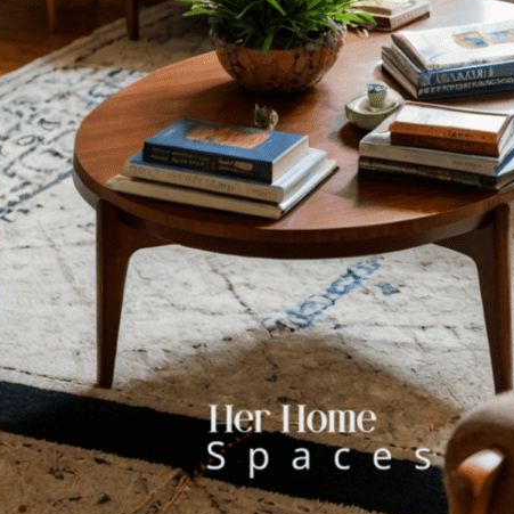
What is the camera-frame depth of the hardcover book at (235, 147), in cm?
171.0
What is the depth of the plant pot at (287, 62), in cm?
198.2
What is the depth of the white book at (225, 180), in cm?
168.9
